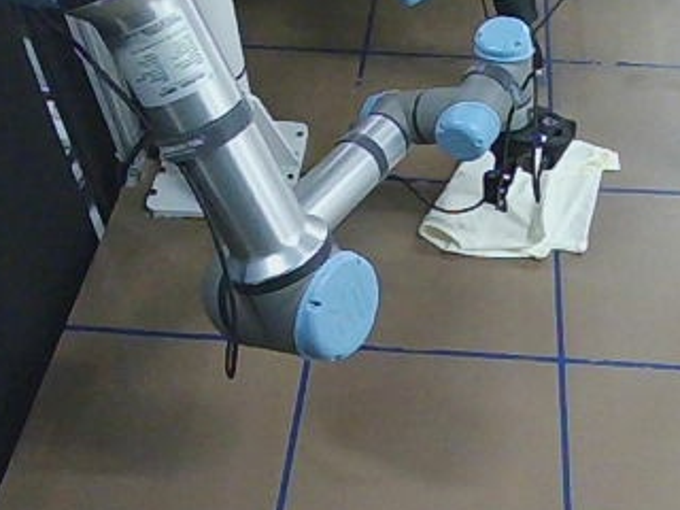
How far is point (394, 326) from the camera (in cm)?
126.9
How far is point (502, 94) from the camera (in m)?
1.040
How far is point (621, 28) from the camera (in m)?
1.774
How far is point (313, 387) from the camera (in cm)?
120.2
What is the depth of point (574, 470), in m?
1.123
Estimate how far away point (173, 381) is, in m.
1.213
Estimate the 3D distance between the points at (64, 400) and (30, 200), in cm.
31.4
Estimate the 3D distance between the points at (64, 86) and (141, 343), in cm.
44.9
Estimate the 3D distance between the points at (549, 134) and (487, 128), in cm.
17.0
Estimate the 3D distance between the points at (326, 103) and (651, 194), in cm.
68.0
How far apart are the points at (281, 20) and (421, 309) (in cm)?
90.3
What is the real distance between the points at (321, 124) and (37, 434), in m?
0.809
